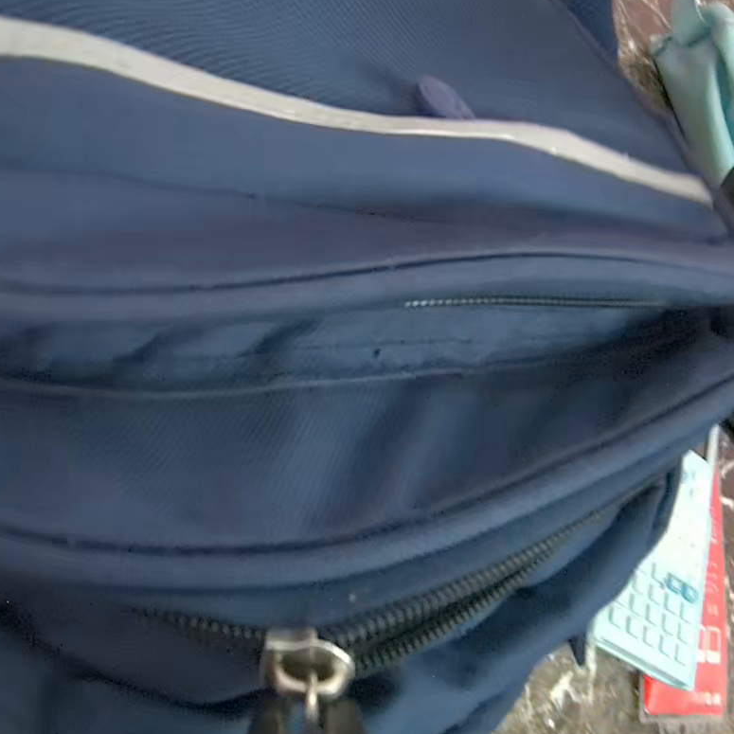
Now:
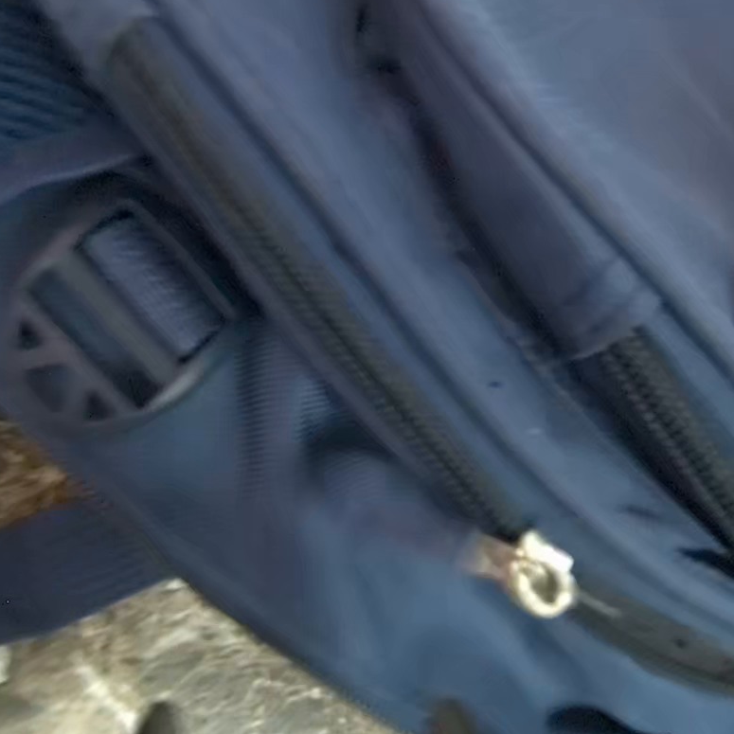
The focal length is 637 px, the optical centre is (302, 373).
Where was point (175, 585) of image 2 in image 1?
hidden
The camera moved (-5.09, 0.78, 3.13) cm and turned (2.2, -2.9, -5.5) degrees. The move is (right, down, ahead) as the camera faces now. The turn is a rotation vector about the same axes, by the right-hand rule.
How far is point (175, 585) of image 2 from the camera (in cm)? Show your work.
Match in image 1: hidden, so can't triangulate
Depth ≈ 16.0 cm
